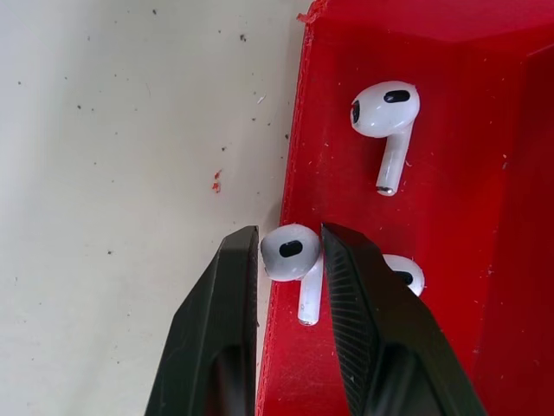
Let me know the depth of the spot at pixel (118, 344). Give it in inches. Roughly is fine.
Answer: 5 inches
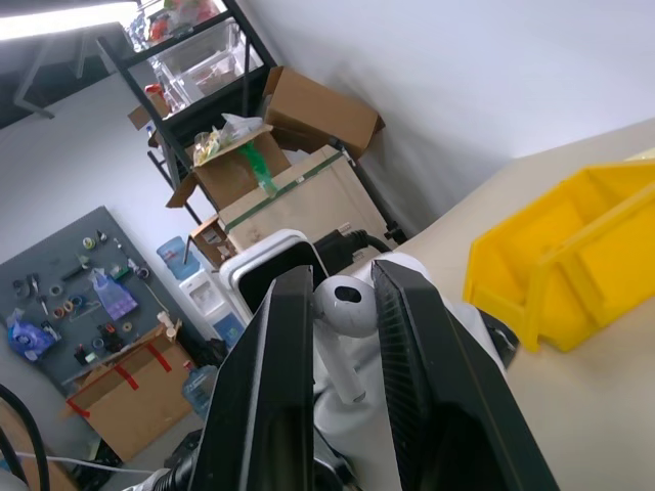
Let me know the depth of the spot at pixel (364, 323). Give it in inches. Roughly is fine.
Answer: 4 inches
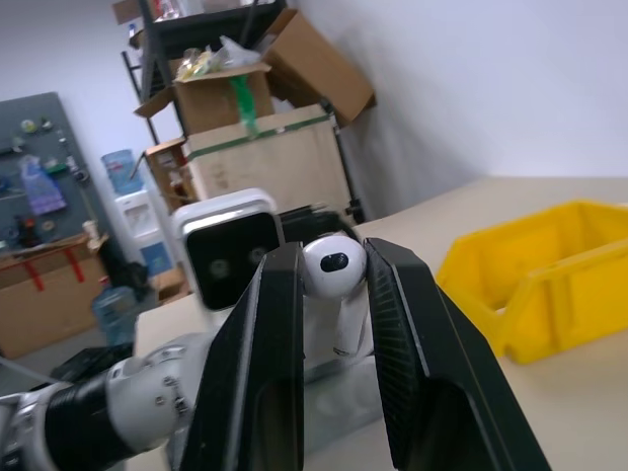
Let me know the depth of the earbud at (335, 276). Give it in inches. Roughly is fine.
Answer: 4 inches
